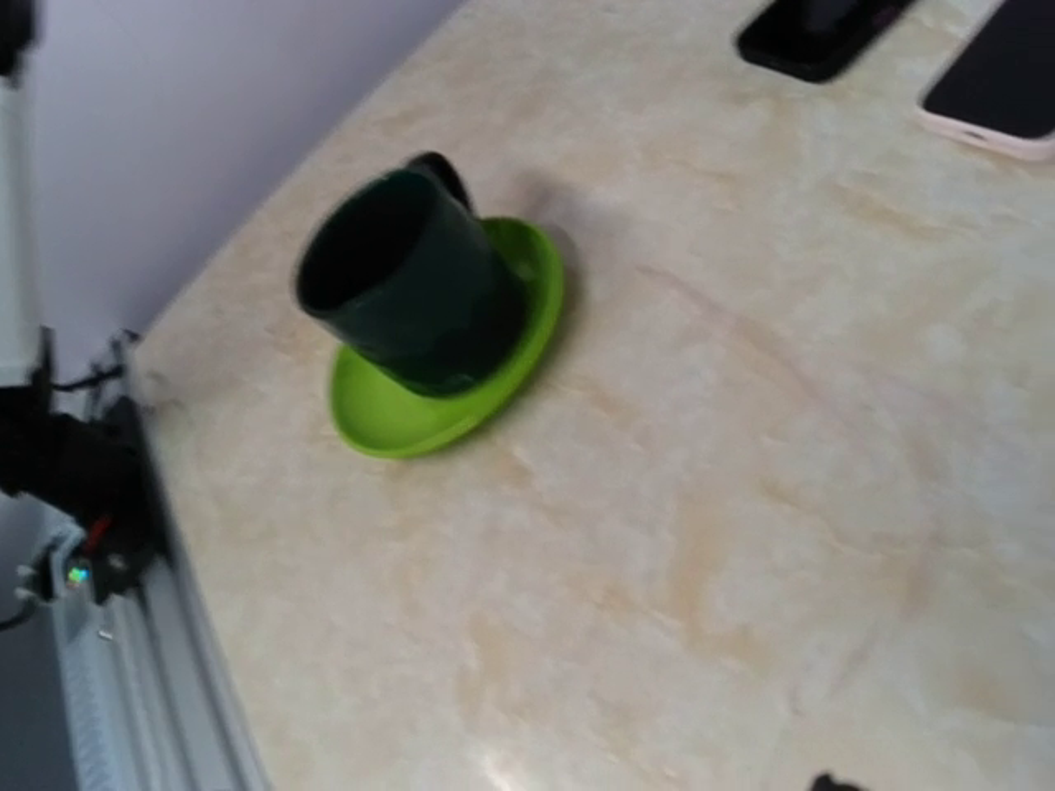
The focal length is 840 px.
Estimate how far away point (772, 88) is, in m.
0.422
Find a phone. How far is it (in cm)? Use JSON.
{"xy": [991, 99], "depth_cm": 32.2}
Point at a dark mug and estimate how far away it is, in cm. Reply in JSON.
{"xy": [401, 276], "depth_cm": 35.3}
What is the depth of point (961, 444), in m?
0.271
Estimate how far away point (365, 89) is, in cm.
74.2
